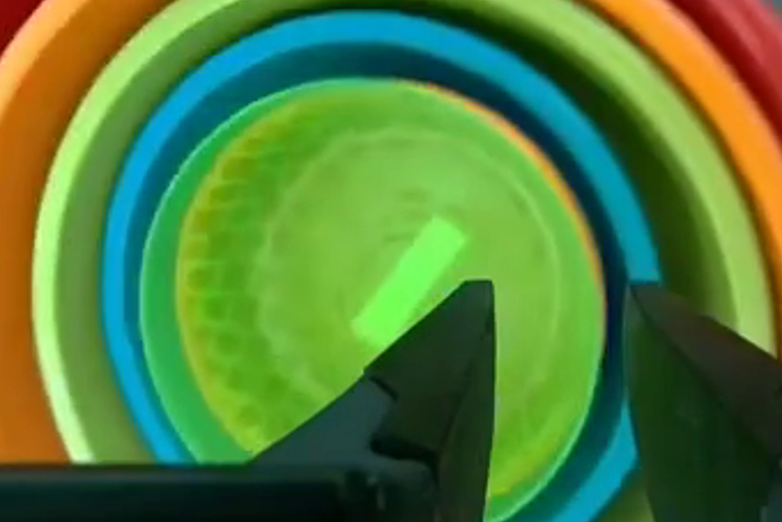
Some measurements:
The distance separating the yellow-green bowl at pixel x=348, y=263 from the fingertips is 3.3 inches.
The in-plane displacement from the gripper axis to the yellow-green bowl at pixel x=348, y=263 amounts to 1.6 inches to the left and 1.0 inches down.
